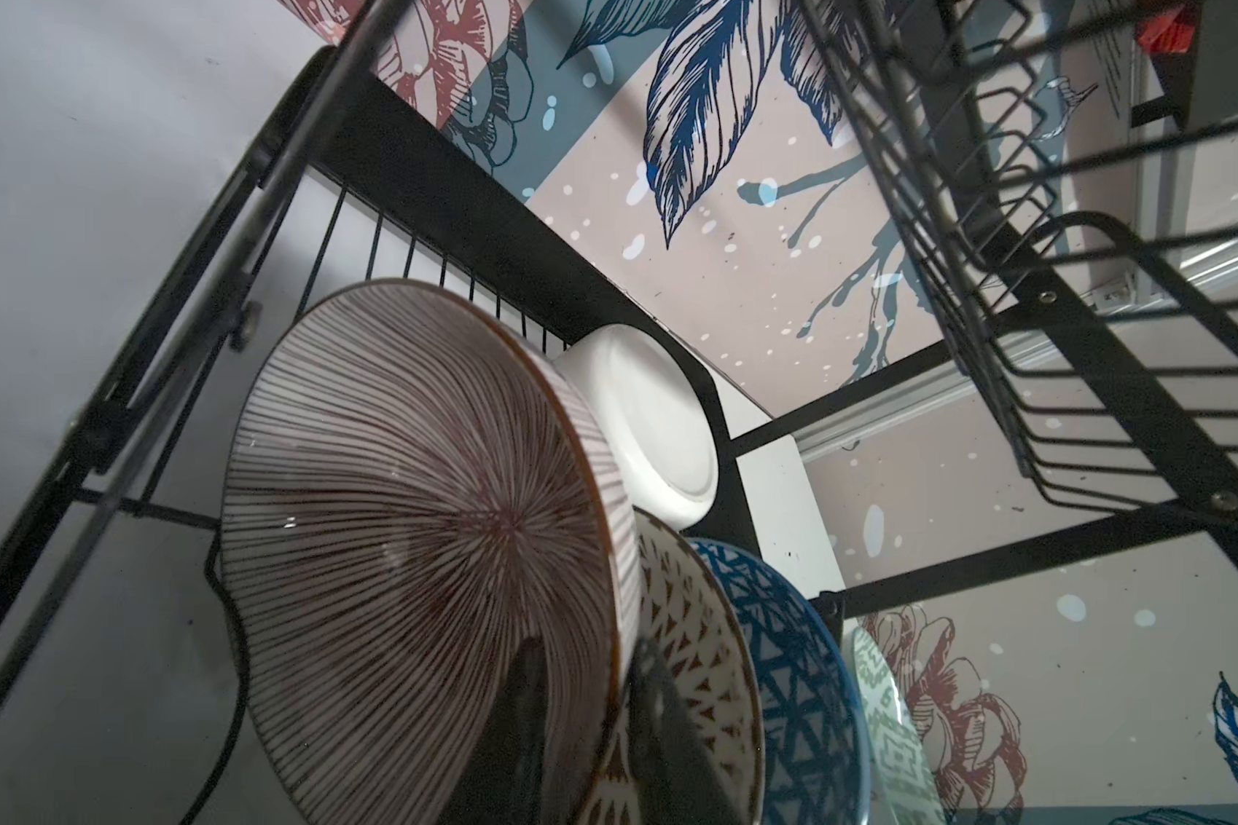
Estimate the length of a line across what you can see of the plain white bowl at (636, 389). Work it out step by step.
Actual size ≈ 9.7 cm
Opposite edges: (596, 331), (702, 515)
Apparent size = √((702 - 596)² + (515 - 331)²) = 212 px
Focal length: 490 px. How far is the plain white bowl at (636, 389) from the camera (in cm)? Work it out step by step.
Distance from the camera = focal length × actual size / apparent size = 490 × 9.7 / 212 = 22.4 cm
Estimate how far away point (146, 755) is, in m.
0.123
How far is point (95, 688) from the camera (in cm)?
12.1
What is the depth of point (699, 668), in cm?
13.3
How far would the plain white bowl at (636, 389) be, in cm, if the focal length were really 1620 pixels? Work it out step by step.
Distance from the camera = focal length × actual size / apparent size = 1620 × 9.7 / 212 = 74.1 cm
